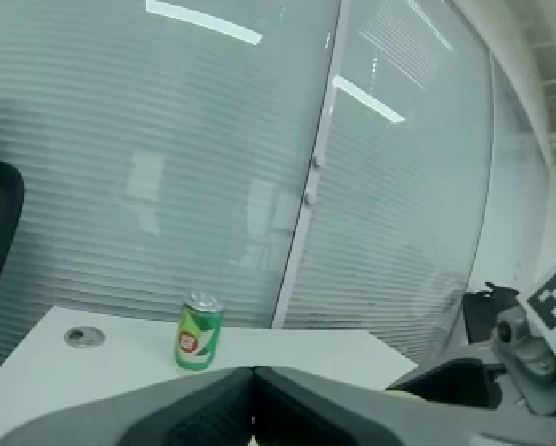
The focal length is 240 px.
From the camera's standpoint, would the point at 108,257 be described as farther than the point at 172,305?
No

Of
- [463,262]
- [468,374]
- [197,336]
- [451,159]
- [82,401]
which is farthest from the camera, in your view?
[463,262]

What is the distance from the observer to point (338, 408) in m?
0.059

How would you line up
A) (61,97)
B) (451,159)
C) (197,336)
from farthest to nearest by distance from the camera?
(451,159) > (61,97) > (197,336)

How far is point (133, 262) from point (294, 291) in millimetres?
407

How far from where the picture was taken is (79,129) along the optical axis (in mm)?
396

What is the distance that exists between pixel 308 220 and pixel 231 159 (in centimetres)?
24.0

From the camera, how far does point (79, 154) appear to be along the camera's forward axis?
40.2 centimetres

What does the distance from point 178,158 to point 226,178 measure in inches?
4.53

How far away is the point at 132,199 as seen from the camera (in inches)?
18.00

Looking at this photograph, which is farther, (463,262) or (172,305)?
(463,262)

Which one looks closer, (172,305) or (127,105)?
(127,105)

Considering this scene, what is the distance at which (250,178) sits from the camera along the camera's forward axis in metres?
0.562

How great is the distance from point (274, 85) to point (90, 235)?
0.545 m

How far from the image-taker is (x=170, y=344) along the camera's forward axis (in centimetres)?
36.6

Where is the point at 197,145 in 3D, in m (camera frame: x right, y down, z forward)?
(-0.172, -0.173, 0.506)

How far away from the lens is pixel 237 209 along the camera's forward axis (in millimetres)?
555

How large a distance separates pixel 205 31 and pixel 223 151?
29.9 centimetres

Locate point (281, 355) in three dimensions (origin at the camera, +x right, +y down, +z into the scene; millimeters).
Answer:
(10, 260, 432)

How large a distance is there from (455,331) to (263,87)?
59.76 inches

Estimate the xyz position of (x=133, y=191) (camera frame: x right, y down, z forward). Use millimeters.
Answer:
(-299, -72, 457)

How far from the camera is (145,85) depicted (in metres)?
0.445

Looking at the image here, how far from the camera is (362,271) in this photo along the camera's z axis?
735mm
